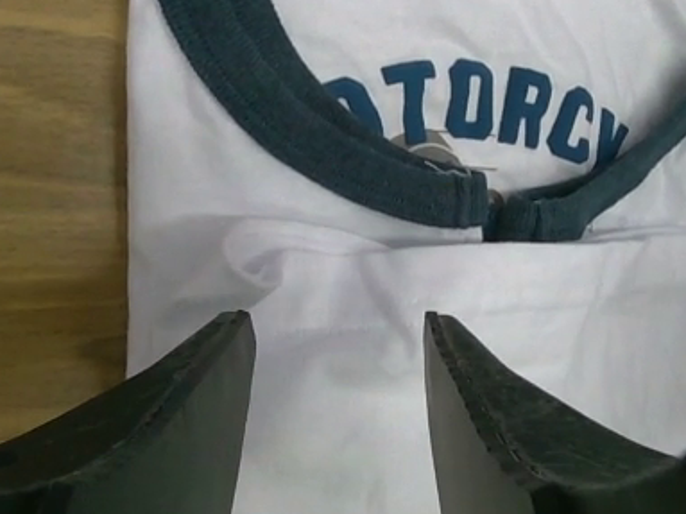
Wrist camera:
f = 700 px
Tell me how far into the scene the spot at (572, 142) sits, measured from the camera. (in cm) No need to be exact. About 25cm
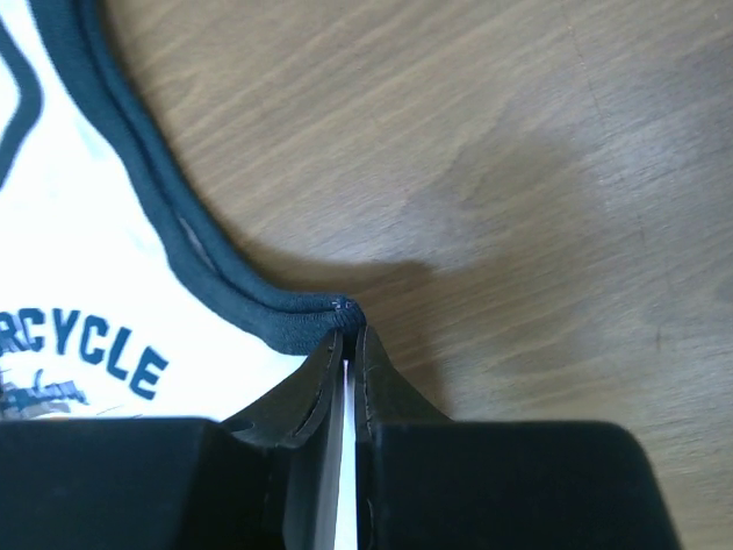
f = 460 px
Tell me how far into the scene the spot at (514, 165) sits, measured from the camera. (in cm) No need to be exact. About 16cm
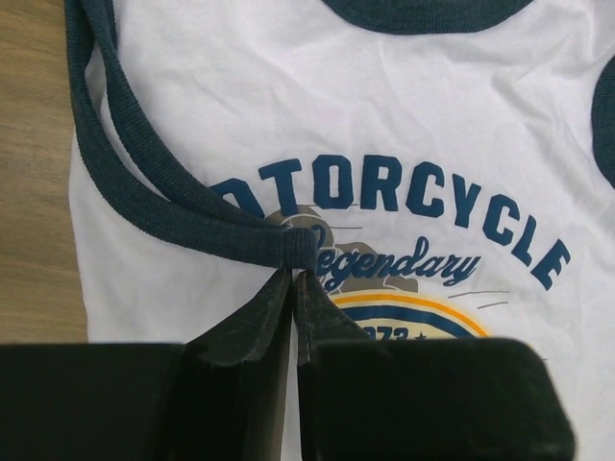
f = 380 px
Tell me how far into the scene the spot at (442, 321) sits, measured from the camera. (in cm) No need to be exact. About 20cm
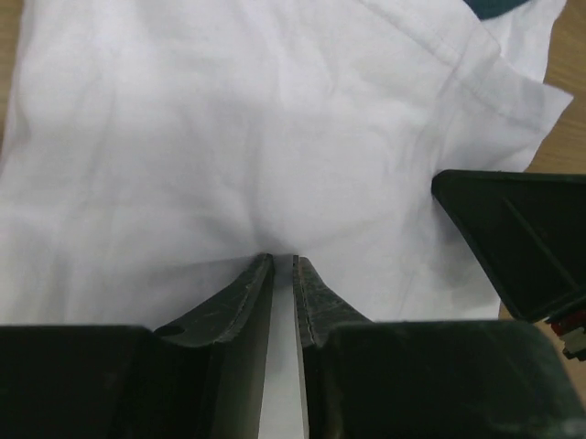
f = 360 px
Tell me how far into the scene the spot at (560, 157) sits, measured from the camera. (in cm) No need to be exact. About 27cm
